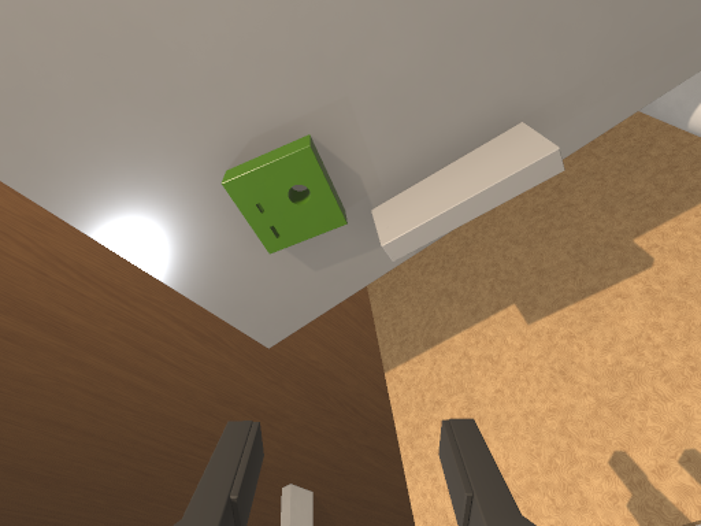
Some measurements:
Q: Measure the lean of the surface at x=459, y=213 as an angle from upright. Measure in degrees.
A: 89
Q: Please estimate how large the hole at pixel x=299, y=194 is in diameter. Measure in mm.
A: 21
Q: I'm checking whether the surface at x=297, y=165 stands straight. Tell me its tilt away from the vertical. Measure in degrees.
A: 90
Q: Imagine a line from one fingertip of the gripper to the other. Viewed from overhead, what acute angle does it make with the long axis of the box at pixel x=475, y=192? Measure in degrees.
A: 31
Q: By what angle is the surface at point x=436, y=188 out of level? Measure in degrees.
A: 90
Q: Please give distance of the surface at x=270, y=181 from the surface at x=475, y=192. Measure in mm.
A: 185
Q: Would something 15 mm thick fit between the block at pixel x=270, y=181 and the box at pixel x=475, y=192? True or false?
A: true
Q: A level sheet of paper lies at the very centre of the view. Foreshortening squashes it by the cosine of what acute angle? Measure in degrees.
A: 39
